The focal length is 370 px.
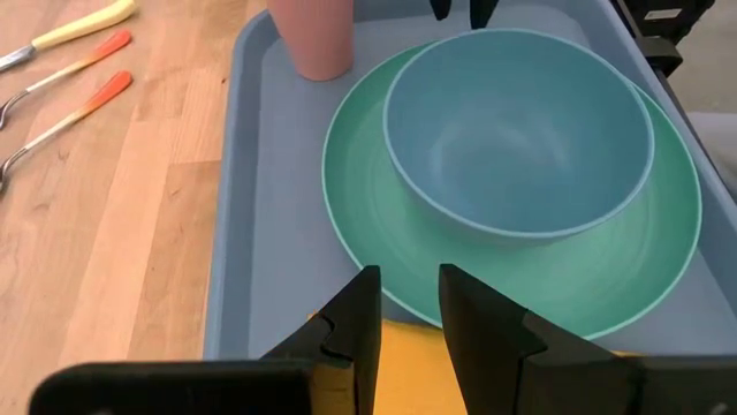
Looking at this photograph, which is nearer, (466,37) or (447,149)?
(466,37)

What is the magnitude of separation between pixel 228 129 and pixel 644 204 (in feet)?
1.004

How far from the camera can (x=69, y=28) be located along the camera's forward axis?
0.387 m

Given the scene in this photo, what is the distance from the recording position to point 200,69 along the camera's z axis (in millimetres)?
363

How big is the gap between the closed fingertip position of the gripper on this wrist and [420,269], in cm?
14.2

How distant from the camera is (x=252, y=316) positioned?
25.0 cm

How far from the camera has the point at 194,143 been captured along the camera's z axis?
0.322m

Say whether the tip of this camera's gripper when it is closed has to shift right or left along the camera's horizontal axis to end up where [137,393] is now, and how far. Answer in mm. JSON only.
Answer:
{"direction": "left", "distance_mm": 33}

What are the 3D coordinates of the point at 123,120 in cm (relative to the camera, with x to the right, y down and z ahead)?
(-22.7, -8.3, 33.9)

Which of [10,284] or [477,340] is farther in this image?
[10,284]

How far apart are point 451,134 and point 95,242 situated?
0.284 meters

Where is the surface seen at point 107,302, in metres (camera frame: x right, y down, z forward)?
(-0.187, 0.065, 0.262)

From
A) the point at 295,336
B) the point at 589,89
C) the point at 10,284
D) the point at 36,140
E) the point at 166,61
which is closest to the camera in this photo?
the point at 295,336

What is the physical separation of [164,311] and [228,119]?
6.02 inches

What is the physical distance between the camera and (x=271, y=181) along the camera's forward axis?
0.976ft

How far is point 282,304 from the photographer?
0.252 metres

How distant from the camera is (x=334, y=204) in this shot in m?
0.244

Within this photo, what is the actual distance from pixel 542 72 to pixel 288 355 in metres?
0.257

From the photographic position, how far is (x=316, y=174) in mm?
298

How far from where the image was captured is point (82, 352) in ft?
0.812

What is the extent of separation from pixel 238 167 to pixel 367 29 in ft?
0.648

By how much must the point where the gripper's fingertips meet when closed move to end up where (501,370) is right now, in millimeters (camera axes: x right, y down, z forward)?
(13, 9, -44)

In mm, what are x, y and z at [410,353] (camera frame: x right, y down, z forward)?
(24, 86, 225)

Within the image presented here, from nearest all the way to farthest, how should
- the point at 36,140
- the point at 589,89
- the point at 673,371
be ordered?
the point at 673,371, the point at 589,89, the point at 36,140

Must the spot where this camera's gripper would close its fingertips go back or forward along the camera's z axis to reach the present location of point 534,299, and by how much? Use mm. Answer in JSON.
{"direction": "forward", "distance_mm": 123}

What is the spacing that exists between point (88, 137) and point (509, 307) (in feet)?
1.282

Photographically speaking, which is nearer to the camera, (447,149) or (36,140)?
(447,149)
